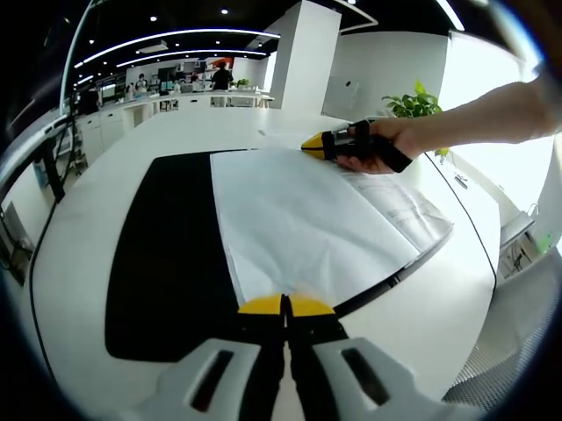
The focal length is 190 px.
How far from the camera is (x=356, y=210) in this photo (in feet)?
0.697

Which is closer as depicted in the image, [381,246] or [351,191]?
[381,246]

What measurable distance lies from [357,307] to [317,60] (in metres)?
3.201

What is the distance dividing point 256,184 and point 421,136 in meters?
0.254

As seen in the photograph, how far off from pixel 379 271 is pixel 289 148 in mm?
287

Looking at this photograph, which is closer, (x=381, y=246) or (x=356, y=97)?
(x=381, y=246)

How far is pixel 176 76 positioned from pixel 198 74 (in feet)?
3.221

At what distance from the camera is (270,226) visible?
0.579 feet

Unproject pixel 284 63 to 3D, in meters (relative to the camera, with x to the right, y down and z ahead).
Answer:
(0.004, -2.267, 2.185)

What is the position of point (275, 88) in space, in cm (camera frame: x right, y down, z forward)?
(-13.9, -200.1, 254.0)

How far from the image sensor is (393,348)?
91 mm

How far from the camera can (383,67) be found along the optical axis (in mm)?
1977

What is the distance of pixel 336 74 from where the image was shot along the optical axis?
2.847m

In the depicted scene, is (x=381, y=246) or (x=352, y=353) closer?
(x=352, y=353)

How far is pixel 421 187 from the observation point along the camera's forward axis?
36.7cm

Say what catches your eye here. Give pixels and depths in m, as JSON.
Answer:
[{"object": "blank page", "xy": [307, 219], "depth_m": 0.190}]

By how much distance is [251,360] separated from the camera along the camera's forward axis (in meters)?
0.046

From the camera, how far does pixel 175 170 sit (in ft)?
0.803
